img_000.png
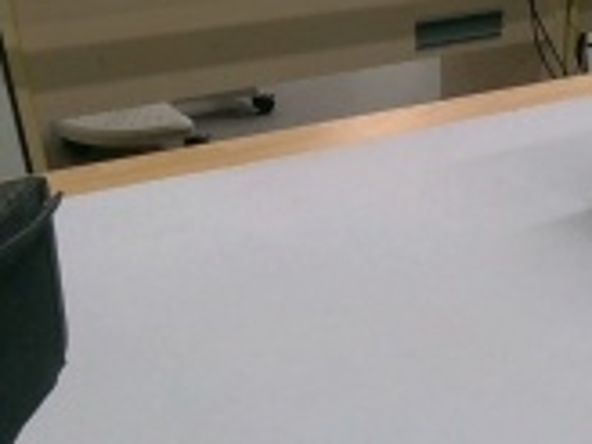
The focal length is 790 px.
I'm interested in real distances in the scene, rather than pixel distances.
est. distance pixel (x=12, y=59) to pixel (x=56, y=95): 11 cm
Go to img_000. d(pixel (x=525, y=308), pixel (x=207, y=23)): 126 cm
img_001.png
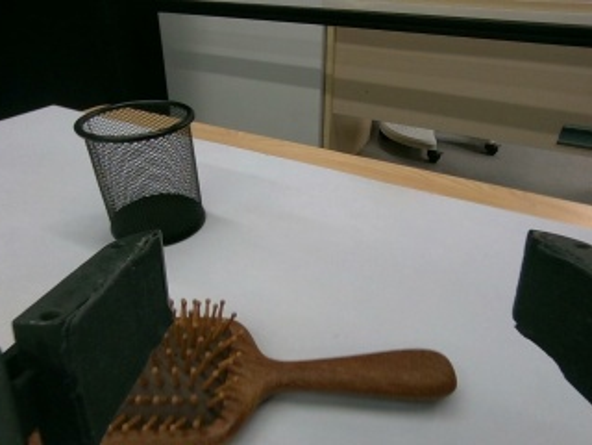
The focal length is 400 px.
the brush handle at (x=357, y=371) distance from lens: 22 cm
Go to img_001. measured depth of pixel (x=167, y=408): 20 cm
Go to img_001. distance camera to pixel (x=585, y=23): 105 cm
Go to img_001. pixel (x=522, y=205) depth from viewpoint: 43 cm
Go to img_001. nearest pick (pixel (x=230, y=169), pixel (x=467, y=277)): Pixel (x=467, y=277)
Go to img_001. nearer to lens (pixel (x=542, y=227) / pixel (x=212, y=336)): Pixel (x=212, y=336)
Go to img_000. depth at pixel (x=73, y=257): 39 cm
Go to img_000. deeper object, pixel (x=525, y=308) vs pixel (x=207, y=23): Pixel (x=207, y=23)
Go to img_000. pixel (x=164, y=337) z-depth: 33 cm
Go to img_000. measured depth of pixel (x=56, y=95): 147 cm
